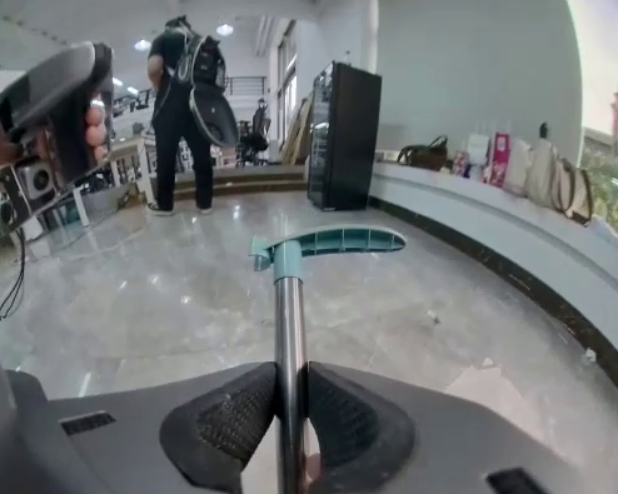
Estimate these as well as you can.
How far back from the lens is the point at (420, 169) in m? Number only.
1.23

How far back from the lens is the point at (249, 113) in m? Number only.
6.81

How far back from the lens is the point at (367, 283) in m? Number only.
0.66

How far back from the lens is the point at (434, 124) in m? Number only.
1.23

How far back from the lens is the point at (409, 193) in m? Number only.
1.37

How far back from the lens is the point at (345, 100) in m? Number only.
1.21

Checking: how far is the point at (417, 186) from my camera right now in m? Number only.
1.29

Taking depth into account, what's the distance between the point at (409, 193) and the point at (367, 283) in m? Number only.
1.05

